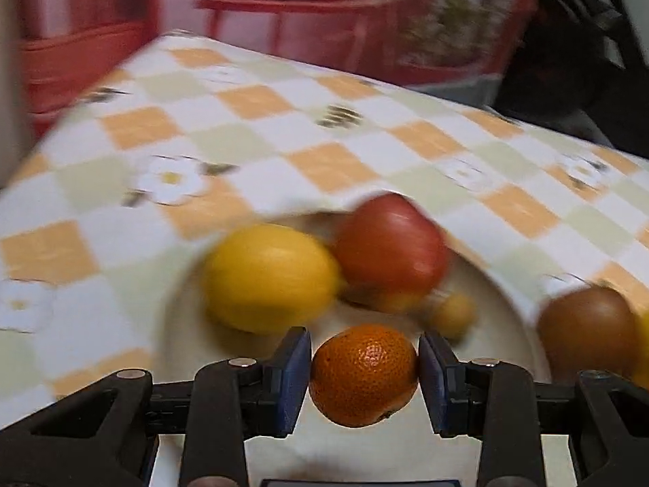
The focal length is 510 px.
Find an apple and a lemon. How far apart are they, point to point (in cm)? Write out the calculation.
Apple: pixel (392, 255), depth ≈ 25.3 cm
Lemon: pixel (271, 277), depth ≈ 22.8 cm
Offset in the image plane ≈ 5.7 cm
Depth offset = 25.3 - 22.8 = 2.5 cm
Straight-line distance = √(offset in the image plane² + depth offset²) = √(5.7² + 2.5²) = 6.2 cm
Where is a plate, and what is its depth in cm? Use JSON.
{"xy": [399, 449], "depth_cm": 22.3}
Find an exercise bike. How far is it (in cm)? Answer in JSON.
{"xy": [562, 84], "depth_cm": 138.7}
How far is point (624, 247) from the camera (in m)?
0.402
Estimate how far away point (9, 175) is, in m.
0.925
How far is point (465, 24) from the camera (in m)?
1.174
